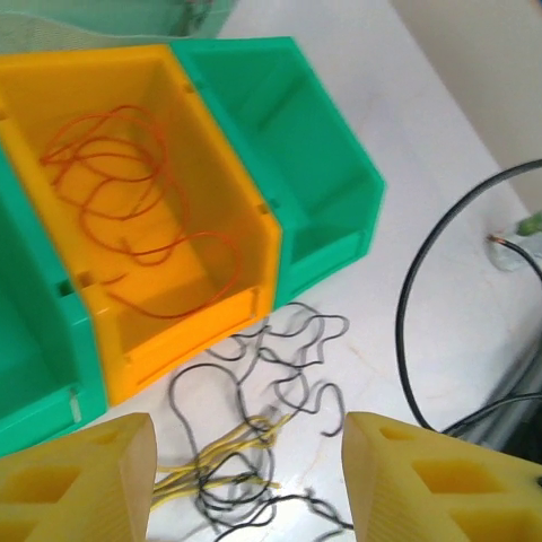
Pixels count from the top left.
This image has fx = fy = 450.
Operator: Image-space vertical direction of the orange bin @ (219, 273) relative to the green plastic bin @ (316, 177): up or down?
Robot: down
Operator: Seen from the wrist camera, is moving the green plastic bin @ (316, 177) toward the orange bin @ (219, 273) a move to the right or to the left?
Robot: left
